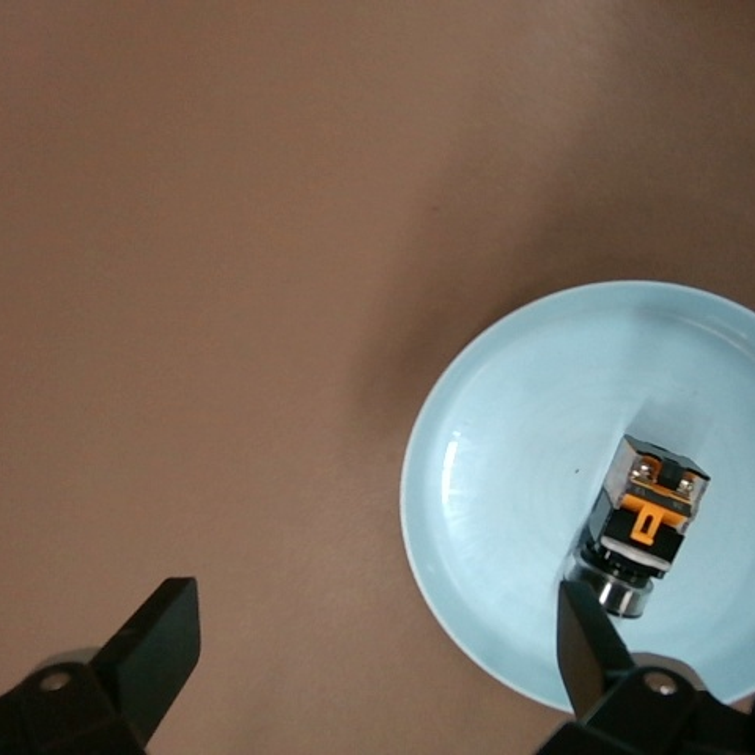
Q: Does this frame include the orange switch? (yes/no)
A: yes
